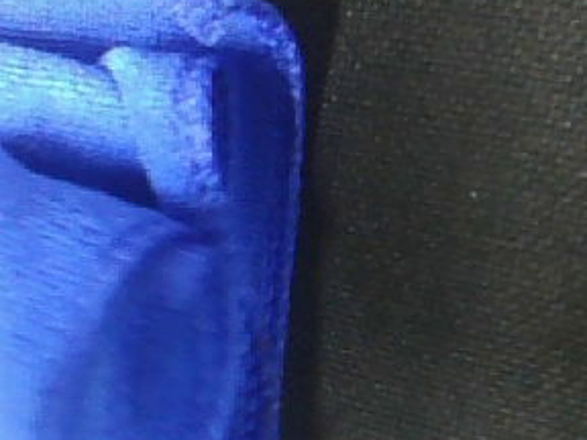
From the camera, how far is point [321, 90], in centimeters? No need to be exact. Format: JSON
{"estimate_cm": 16}
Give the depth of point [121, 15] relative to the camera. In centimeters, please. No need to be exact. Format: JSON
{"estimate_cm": 16}
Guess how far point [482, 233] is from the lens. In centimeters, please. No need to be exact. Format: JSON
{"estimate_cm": 16}
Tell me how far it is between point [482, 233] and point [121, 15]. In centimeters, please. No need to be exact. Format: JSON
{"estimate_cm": 6}
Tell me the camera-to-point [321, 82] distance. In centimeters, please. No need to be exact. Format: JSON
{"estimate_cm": 16}
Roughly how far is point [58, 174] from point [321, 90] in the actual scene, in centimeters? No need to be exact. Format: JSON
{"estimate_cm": 4}
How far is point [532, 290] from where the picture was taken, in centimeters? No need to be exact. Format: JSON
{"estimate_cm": 16}
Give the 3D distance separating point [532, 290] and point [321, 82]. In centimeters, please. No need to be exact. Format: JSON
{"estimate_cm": 4}
